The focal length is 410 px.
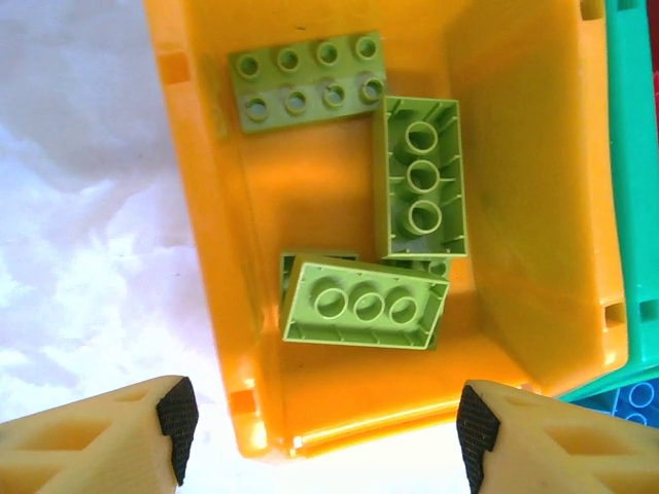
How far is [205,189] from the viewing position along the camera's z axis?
10.4 centimetres

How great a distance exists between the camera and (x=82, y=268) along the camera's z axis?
177 millimetres

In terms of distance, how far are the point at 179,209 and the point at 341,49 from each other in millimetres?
96

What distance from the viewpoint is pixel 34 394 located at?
0.182 m

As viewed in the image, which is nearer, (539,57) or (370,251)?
(539,57)

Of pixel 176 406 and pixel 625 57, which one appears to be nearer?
pixel 176 406

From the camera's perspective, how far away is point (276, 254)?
0.184 metres

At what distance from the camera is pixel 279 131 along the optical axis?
17.7 centimetres

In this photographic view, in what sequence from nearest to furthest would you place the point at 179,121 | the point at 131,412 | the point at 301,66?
the point at 131,412, the point at 179,121, the point at 301,66

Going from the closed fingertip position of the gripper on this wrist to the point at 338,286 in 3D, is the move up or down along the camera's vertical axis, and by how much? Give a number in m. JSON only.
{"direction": "up", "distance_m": 0.021}

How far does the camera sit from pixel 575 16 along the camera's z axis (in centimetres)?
11.0

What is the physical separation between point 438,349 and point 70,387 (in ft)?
0.558

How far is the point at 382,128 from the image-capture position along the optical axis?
0.160 meters

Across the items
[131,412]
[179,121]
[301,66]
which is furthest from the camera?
[301,66]

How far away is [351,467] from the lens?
205mm

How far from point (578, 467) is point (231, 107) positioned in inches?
6.17

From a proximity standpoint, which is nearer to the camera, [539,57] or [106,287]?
[539,57]

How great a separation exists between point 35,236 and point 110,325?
1.96 inches

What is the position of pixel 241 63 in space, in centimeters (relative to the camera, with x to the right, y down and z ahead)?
(-3.2, -7.4, 15.8)

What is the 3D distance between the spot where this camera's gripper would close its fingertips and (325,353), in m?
0.099

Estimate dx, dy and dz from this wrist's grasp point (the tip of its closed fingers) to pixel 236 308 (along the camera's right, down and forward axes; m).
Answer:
(-0.024, -0.019, 0.016)

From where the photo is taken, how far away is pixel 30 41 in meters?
0.163

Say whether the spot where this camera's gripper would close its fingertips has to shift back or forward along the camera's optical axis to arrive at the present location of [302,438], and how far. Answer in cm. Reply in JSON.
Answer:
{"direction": "forward", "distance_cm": 5.8}

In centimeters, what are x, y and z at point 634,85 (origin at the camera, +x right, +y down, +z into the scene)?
(8.7, -4.6, 11.2)

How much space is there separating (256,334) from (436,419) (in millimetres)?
84

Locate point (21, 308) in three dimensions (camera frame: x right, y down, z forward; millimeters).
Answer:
(-133, 25, 176)

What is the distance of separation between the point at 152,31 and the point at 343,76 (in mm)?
87
